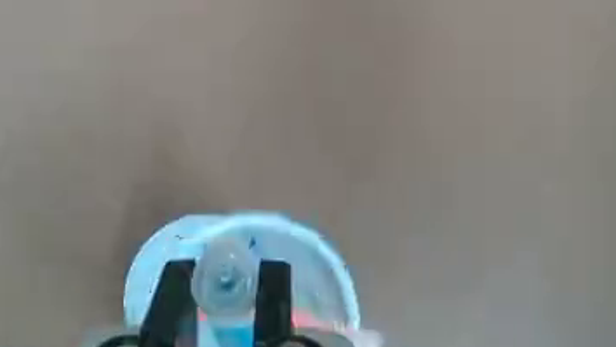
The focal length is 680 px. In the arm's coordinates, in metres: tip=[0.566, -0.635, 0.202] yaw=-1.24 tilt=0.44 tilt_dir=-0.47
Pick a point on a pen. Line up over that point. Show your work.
Pen: pixel (225, 279)
Spot straight below the gripper: (230, 298)
Offset right in the image ≈ -0.002 m
Offset up in the image ≈ 0.005 m
Image right, in the arm's axes = (cos(yaw), sin(yaw)) = (cos(-1.24), sin(-1.24)) = (0.325, -0.946)
Image up, in the arm's axes = (-sin(yaw), cos(yaw)) = (0.946, 0.325)
Move = offset right · image right + offset up · image up = -0.002 · (0.325, -0.946) + 0.005 · (0.946, 0.325) = (0.004, 0.004) m
Goal = tip + move = (0.566, -0.635) + (0.004, 0.004) = (0.570, -0.631) m
Length of the move = √(0.004² + 0.004²) = 0.006 m
Lined up before the move (within 0.02 m)? 0.006 < 0.02, so yes
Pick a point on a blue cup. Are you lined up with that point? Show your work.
Blue cup: pixel (326, 290)
Spot straight below the gripper: (230, 298)
Offset right in the image ≈ 0.045 m
Offset up in the image ≈ -0.006 m
Image right, in the arm's axes = (cos(yaw), sin(yaw)) = (cos(-1.24), sin(-1.24)) = (0.325, -0.946)
Image up, in the arm's axes = (-sin(yaw), cos(yaw)) = (0.946, 0.325)
Move = offset right · image right + offset up · image up = 0.045 · (0.325, -0.946) + (-0.006) · (0.946, 0.325) = (0.009, -0.045) m
Goal = tip + move = (0.566, -0.635) + (0.009, -0.045) = (0.575, -0.680) m
Length of the move = √(0.009² + (-0.045)²) = 0.046 m
Lined up (within 0.02 m)? 0.046 ≥ 0.02, so no
